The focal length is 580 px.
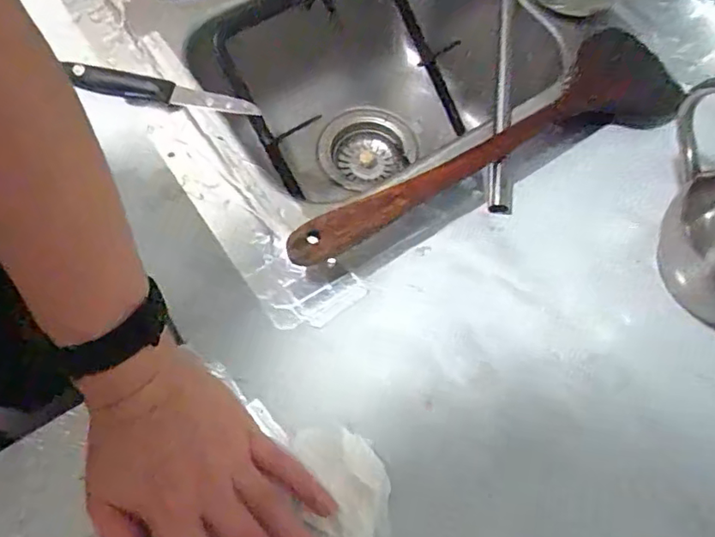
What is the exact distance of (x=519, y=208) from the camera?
0.453 m

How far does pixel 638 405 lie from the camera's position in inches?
15.65

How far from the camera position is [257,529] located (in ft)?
1.062

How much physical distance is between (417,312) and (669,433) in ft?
0.614

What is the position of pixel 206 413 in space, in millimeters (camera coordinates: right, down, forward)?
(-92, 88, 354)

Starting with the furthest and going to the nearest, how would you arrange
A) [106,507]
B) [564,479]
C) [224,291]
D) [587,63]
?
1. [587,63]
2. [224,291]
3. [564,479]
4. [106,507]

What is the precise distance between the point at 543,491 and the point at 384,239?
0.203 m

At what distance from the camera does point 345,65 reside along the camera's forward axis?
2.048 ft

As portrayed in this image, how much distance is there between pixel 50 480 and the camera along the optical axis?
14.19 inches

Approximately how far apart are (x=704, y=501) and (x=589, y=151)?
272 millimetres

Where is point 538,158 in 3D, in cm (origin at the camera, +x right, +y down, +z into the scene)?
(14.8, -9.0, 47.2)

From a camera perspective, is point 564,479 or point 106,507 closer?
point 106,507

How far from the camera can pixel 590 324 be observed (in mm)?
419

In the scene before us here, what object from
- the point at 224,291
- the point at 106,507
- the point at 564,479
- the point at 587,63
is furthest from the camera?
the point at 587,63

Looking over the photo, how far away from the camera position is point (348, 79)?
634mm

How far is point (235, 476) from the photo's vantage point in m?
0.337

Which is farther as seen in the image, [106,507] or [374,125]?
[374,125]

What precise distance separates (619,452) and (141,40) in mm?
508

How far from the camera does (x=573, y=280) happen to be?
435 millimetres

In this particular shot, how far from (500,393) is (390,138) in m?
0.368

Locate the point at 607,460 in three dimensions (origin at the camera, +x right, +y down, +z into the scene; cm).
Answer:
(16.6, 12.7, 38.4)

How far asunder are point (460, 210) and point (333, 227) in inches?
4.54

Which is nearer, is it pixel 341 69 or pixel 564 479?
pixel 564 479
